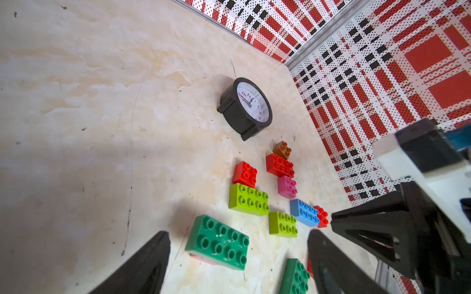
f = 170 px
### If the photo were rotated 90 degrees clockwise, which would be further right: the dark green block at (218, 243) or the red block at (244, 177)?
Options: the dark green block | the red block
the red block

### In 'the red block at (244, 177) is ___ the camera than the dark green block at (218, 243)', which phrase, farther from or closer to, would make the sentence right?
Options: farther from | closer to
farther from

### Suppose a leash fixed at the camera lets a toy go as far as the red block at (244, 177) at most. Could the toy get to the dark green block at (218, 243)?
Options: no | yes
yes

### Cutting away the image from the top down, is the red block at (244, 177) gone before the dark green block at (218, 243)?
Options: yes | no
yes

